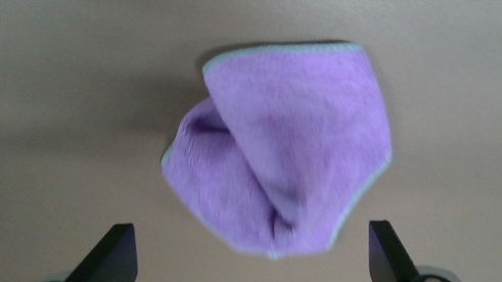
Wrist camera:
on the wrist cam picture how far up or down is the purple towel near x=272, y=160 from where the fingers aim
(Unit: millimetres) -> 10mm up.
Forward distance along the gripper's axis, fingertips to the purple towel? (Unit: millimetres) -> 59mm.
How far to the left or right of where the gripper is pointing is the purple towel? (Unit: millimetres) -> 7mm to the right.
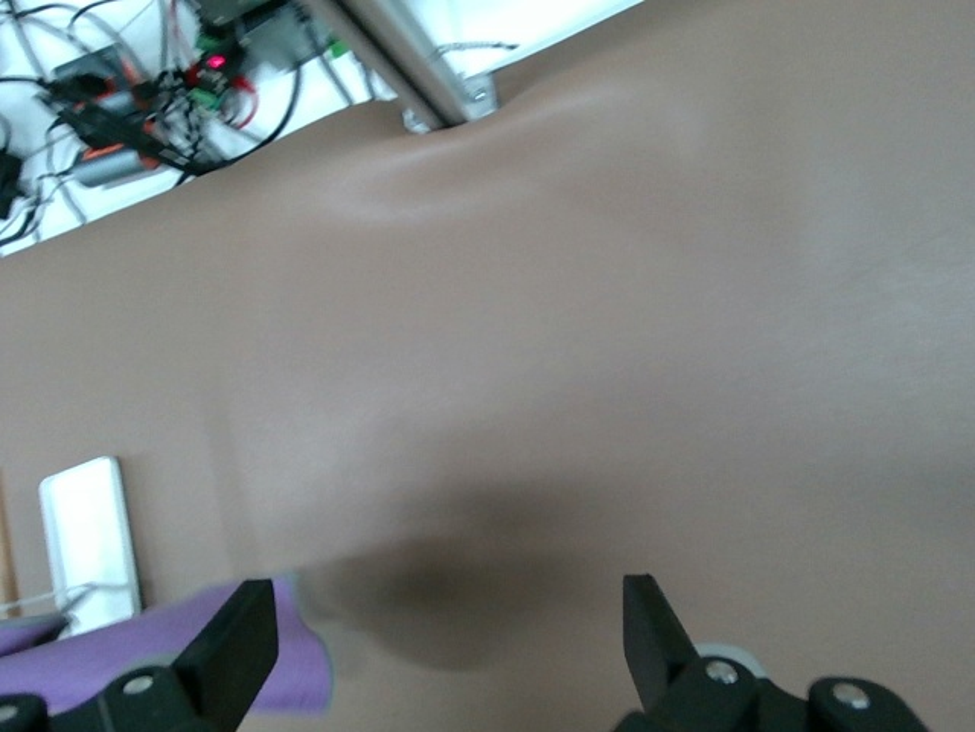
on the wrist cam picture how far up or down is the purple towel near x=66, y=671 from where the fingers aim
(Unit: millimetres) -> 129mm down.
Forward distance along the gripper's axis, fingertips to the purple towel near x=66, y=671? (Unit: millimetres) -> 153mm.
How far to the left or right of where the gripper is pointing is the purple towel near x=66, y=671? (Unit: millimetres) -> 227mm to the left.
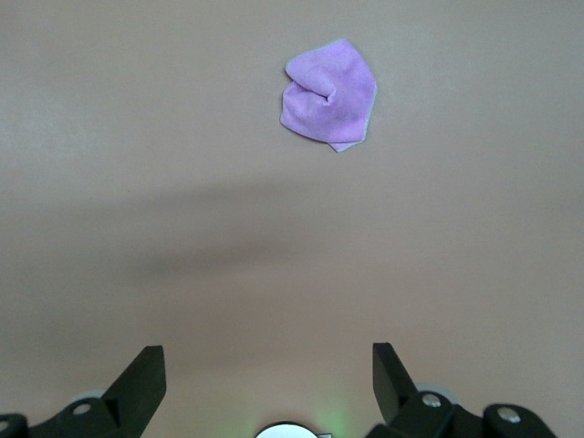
on the wrist cam picture how far up or down is the purple towel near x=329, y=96 from where the fingers aim
(Unit: millimetres) -> 197mm up.
Forward distance along the gripper's axis, fingertips to the purple towel? (Unit: millimetres) -> 367mm.
How far to the left or right of where the gripper is pointing is the purple towel? (Unit: millimetres) -> 65mm to the right.
